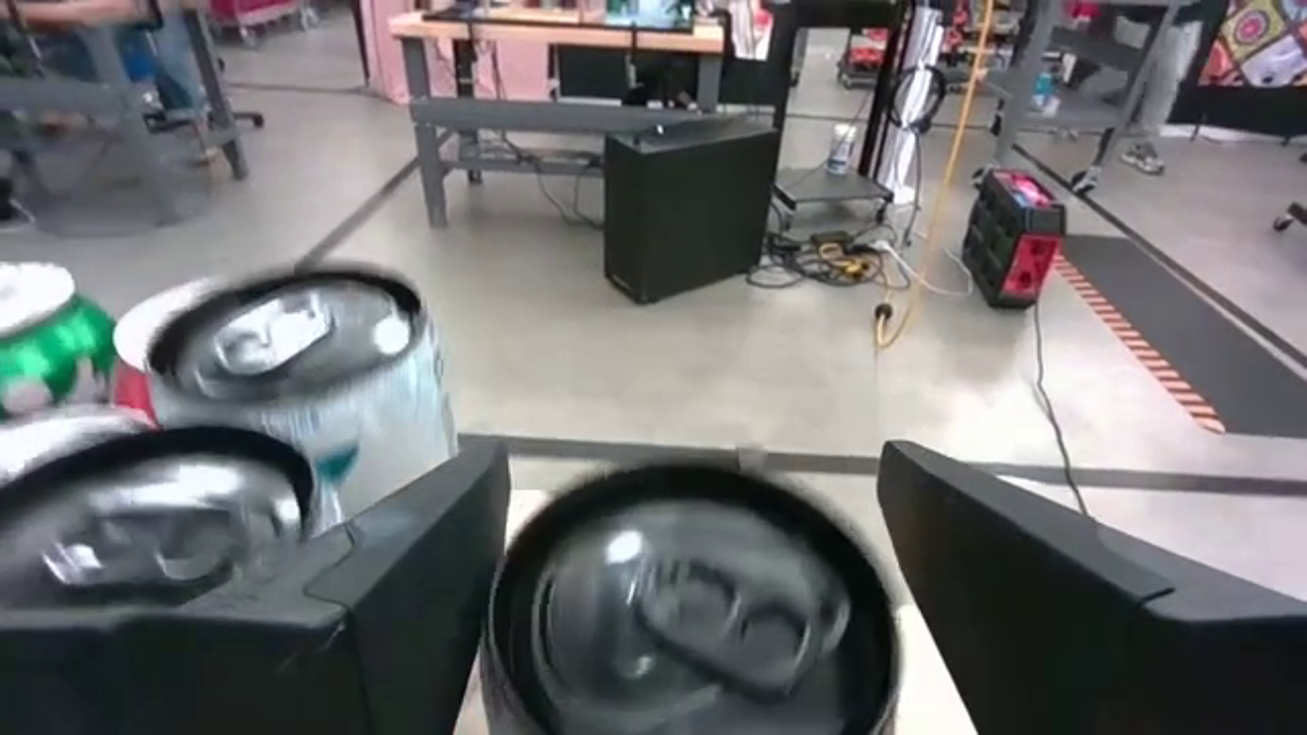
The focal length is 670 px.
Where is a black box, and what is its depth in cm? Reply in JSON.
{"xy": [691, 170], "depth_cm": 220.8}
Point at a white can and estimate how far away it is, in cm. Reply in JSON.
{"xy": [846, 131], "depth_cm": 327.7}
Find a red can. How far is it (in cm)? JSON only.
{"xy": [129, 388], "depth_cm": 18.7}
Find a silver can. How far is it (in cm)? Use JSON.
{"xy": [297, 358], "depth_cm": 13.7}
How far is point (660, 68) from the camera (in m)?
2.607
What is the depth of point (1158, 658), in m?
0.056
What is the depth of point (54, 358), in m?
0.206
